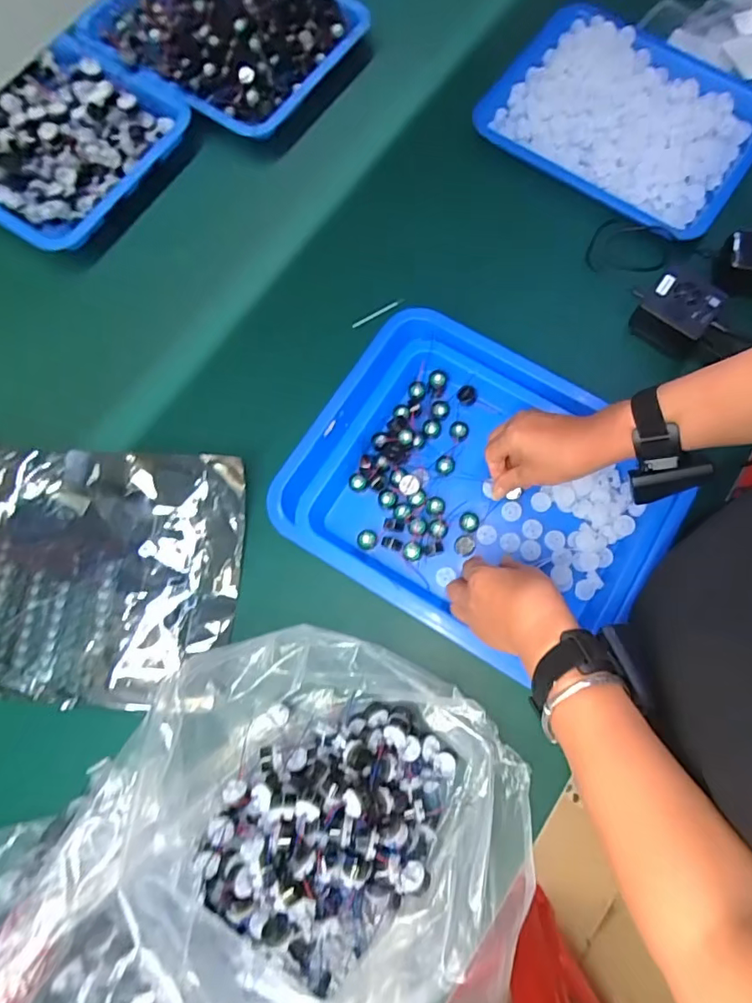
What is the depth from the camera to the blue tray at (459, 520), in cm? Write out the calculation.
Edge pixels: (331, 396), (640, 588)
Physical size across the view ~ 38.1 cm
Size in pixels = sqrt((640 - 331)**2 + (588 - 396)**2) = 364 px
Focal length ~ 520 px
Distance = focal length * physical size / size in pixels = 520 * 38.1 / 364 = 54.4 cm
